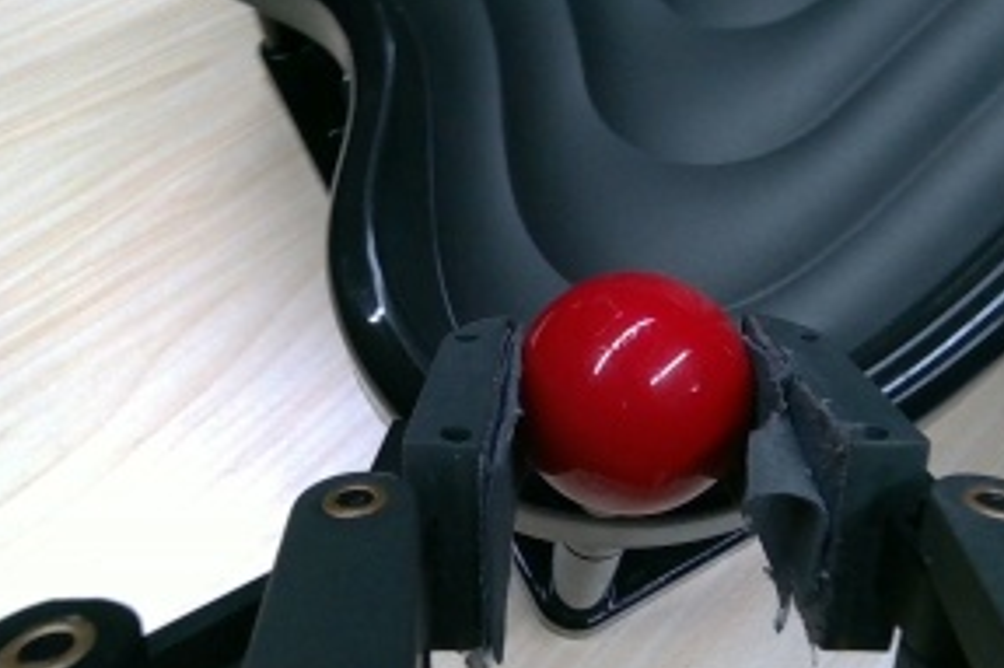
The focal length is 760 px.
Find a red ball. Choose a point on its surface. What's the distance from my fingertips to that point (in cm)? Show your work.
Where the fingertips would meet: at (631, 386), depth: about 11.2 cm
Red ball: at (634, 386), depth: about 9.1 cm
Forward = object depth - fingertip depth = 9.1 - 11.2 = -2.1 cm
Right of the fingertips: about -0.2 cm
Down from the fingertips: about -0.1 cm
Total distance = sqrt(forward^2 + right^2 + down^2) = sqrt((-2.1)^2 + (-0.2)^2 + (-0.1)^2) = 2.1 cm
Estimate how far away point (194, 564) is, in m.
0.220
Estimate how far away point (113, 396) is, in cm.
24.6
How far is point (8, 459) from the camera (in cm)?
23.5
